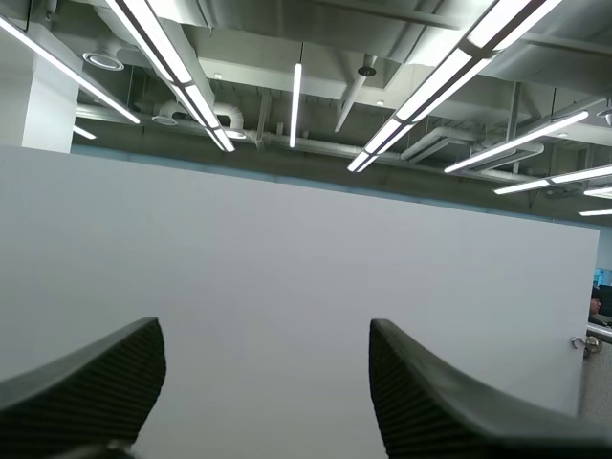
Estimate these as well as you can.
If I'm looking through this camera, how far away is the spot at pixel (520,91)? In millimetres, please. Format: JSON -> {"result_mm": 3676}
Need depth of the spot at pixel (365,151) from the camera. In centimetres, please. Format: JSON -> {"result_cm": 407.7}
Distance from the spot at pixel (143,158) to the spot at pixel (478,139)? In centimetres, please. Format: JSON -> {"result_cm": 407.2}
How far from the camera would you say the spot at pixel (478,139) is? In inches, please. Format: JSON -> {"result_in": 161.3}
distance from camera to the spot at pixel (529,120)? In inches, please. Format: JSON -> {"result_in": 152.4}
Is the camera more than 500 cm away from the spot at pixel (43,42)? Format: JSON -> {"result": false}
